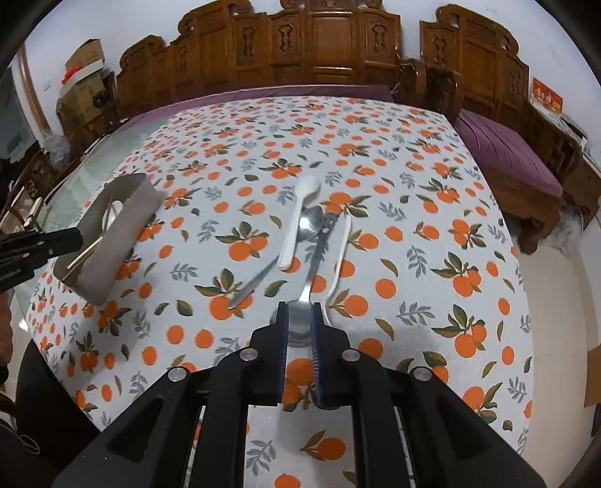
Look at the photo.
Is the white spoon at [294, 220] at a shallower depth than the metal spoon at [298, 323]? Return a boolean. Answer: False
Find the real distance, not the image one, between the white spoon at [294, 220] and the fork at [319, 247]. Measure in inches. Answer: ~1.8 inches.
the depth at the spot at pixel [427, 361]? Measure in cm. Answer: ~16.6 centimetres.
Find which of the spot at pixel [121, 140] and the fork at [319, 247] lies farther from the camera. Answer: The spot at pixel [121, 140].
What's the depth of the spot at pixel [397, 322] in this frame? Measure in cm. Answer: ~19.1 centimetres.
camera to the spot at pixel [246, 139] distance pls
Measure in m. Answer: ~0.405 metres.
